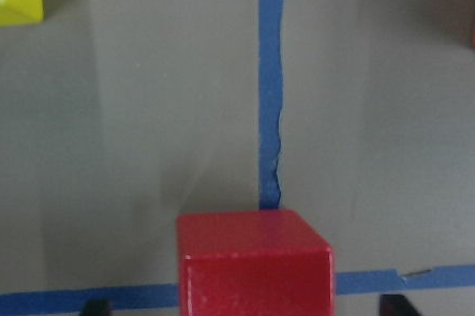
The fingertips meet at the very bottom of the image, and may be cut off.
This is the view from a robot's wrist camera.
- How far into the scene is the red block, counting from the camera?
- ~15.8 centimeters
